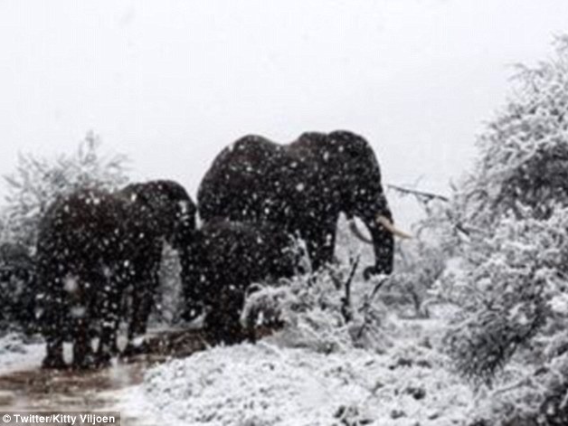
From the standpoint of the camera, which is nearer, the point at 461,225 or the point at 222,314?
the point at 461,225

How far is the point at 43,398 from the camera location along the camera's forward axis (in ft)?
40.6

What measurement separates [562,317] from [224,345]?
25.7 ft

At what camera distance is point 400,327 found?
15.9 metres

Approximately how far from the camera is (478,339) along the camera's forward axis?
30.4ft

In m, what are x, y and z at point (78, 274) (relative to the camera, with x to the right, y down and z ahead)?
(-3.01, 0.90, 15.64)

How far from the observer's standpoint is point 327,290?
50.6ft

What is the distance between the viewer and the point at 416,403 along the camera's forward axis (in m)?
10.6

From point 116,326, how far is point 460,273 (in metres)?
8.02

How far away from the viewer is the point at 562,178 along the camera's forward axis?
10263mm

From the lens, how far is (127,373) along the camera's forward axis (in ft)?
47.6

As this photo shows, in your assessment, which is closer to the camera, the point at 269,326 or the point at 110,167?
the point at 269,326

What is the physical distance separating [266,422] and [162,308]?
40.3 ft

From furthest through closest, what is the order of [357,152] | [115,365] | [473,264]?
1. [357,152]
2. [115,365]
3. [473,264]

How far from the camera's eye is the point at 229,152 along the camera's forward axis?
19016mm

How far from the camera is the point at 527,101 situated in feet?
35.3

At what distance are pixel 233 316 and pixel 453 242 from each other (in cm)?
502

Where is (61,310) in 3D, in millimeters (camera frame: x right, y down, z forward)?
(-3272, 1434, 15667)

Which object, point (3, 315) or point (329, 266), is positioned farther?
point (3, 315)

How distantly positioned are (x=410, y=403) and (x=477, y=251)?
1.70 m

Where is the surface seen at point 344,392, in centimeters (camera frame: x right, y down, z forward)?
(64, 190, 1127)

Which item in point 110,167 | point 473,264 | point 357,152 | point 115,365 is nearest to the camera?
point 473,264

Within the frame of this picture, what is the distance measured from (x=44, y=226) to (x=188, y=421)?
5.80 m
